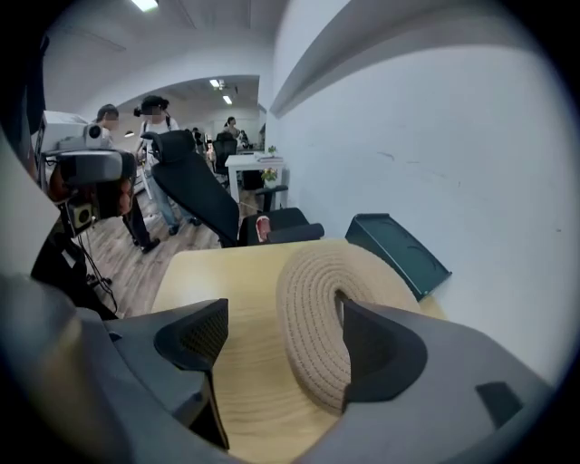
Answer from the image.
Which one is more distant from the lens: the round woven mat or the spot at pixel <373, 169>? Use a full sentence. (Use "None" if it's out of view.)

In this photo, of the round woven mat and the spot at pixel <373, 169>, the more distant one is the spot at pixel <373, 169>.

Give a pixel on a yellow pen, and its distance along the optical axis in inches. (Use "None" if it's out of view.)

None

